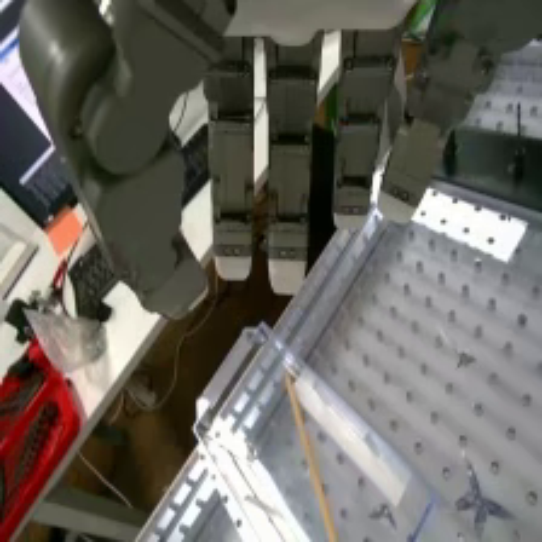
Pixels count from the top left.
Query: The spot at pixel (18,93) or the spot at pixel (458,339): which one is nearer the camera? Answer in a sentence.
Result: In the comparison between the spot at pixel (18,93) and the spot at pixel (458,339), the closer to the camera is the spot at pixel (458,339).
Query: From where the camera is, is the spot at pixel (480,395) the more distant one compared to the spot at pixel (163,383)?
Result: No
Query: Say the depth of the spot at pixel (90,284). Answer in a sentence.
Result: The spot at pixel (90,284) has a depth from the camera of 0.819 m.
